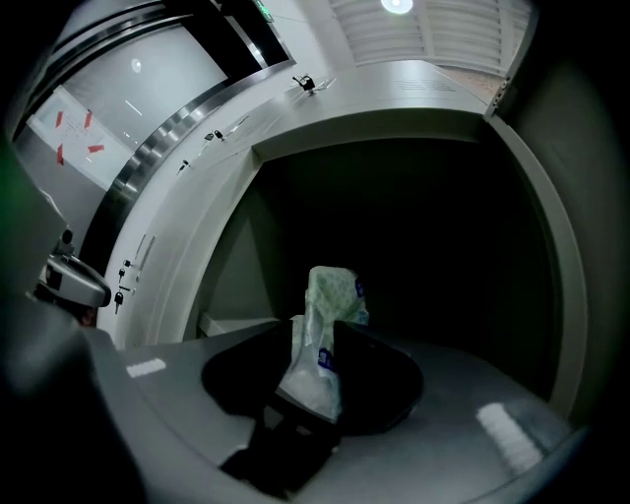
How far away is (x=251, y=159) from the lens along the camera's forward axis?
0.531 ft

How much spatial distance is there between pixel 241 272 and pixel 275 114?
0.922ft

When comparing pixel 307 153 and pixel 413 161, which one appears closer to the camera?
pixel 413 161

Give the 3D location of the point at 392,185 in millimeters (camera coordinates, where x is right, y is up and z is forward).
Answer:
(92, 77, 156)

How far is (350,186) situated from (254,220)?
0.483 ft

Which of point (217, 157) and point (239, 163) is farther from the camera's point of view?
point (217, 157)

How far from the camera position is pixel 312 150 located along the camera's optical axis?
0.474 ft

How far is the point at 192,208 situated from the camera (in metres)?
0.163

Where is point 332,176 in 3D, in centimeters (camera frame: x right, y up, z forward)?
(2.2, 9.1, 17.2)

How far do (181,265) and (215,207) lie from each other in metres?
0.067

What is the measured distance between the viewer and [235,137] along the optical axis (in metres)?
0.252

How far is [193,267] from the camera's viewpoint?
0.120 metres

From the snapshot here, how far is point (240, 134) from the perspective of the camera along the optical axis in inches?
9.66

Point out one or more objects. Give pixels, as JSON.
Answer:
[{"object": "blue label", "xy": [325, 359]}]

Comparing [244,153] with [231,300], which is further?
[231,300]

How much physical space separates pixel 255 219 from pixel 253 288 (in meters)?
0.111

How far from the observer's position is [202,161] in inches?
12.19

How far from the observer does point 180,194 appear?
10.27 inches
